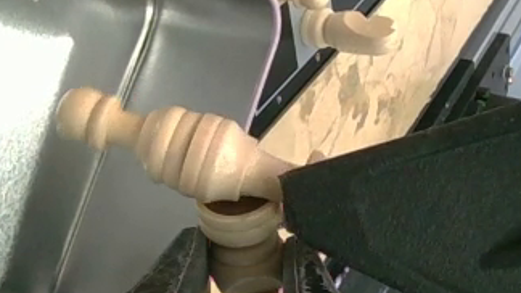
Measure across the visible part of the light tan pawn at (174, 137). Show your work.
Physical size ≈ 1.4 cm
Edges: (157, 181), (186, 109)
Size in the image = √((186 - 157)² + (181 - 109)²) = 78 px
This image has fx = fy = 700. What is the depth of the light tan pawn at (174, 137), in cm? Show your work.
Distance = focal length · physical size / size in the image = 700 · 1.4 / 78 = 12.6 cm
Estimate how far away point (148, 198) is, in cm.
20.6
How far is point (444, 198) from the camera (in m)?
0.12
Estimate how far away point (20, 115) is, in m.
0.19
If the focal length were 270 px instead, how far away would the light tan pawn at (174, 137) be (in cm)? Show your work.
Distance = focal length · physical size / size in the image = 270 · 1.4 / 78 = 4.8 cm
